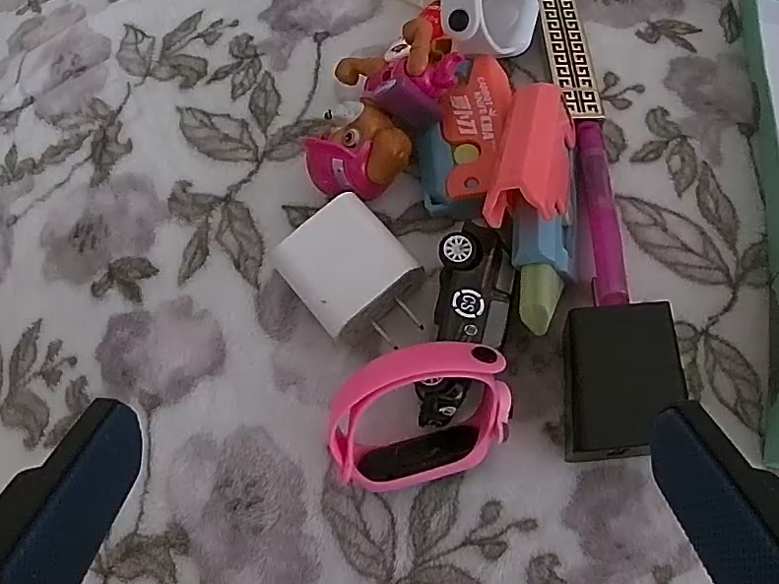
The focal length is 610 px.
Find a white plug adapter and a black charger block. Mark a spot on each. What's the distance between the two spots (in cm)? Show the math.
White plug adapter: at (347, 273), depth ≈ 22.1 cm
Black charger block: at (621, 377), depth ≈ 18.8 cm
Gap across the image ≈ 9.9 cm
Depth gap = 22.1 - 18.8 = 3.3 cm
Straight-line distance = sqrt(gap across the image^2 + depth gap^2) = sqrt(9.9^2 + 3.3^2) = 10.4 cm
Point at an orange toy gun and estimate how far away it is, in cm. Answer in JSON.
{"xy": [517, 151], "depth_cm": 20.3}
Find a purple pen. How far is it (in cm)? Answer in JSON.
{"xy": [603, 209], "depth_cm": 22.1}
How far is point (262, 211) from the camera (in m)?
0.268
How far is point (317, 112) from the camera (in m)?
0.287
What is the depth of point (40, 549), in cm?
6.7
